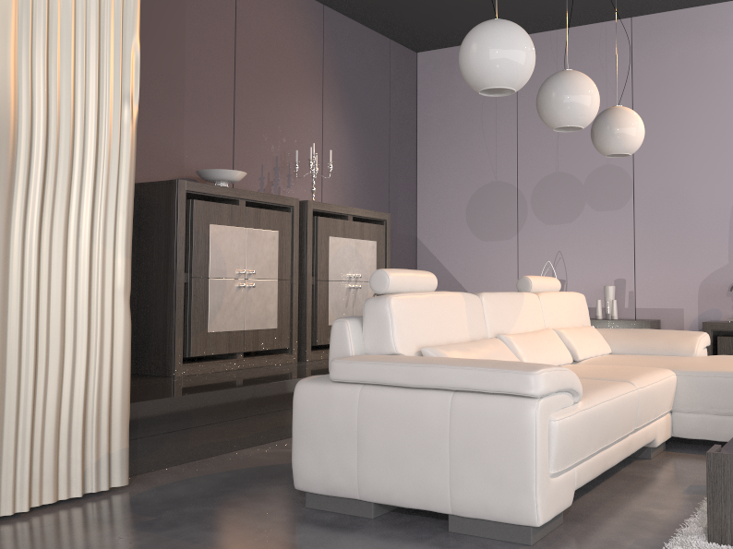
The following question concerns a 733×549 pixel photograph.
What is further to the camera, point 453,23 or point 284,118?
point 453,23

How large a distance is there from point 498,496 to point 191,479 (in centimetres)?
143

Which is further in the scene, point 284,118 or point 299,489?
point 284,118

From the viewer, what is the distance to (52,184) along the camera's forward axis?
297 centimetres

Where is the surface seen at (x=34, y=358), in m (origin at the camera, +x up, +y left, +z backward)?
(-0.29, 1.14, -2.88)

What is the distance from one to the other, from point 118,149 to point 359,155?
145 inches

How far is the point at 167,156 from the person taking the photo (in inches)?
196

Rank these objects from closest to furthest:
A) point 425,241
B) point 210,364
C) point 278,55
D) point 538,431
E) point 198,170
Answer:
point 538,431
point 210,364
point 198,170
point 278,55
point 425,241

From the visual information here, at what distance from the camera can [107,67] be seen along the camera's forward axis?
10.4ft

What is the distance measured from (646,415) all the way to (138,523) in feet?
6.85

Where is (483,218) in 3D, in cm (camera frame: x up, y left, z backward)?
(50, -103, -717)

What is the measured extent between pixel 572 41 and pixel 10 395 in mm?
5435

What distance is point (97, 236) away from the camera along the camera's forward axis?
313 centimetres

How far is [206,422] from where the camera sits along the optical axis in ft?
12.5

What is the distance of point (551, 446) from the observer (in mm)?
2534

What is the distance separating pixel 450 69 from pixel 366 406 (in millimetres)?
5208

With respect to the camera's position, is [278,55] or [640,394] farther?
[278,55]

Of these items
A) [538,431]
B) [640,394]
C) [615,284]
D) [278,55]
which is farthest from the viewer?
[615,284]

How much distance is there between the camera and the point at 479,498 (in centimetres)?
254

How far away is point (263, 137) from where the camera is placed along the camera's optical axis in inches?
225

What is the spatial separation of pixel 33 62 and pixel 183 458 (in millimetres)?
1788

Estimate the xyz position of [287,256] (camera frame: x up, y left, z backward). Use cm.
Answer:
(11, 50, -528)

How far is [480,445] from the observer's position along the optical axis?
2.54 meters
